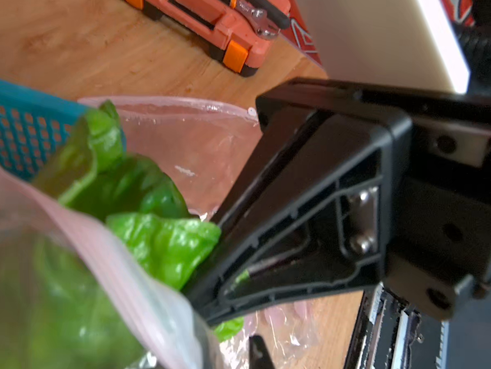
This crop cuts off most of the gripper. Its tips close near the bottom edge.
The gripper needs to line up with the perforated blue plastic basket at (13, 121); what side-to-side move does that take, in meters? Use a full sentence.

Taken left-right from the claw, the perforated blue plastic basket at (13, 121) is located 0.194 meters left.

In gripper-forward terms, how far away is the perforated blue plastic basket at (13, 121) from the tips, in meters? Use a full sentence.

The approach-axis offset between the TCP and the perforated blue plastic basket at (13, 121) is 0.182 meters.

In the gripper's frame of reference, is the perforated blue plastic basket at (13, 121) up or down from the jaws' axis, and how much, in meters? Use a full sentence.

The gripper's vertical error to the perforated blue plastic basket at (13, 121), expressed in its own frame, is 0.031 meters up.

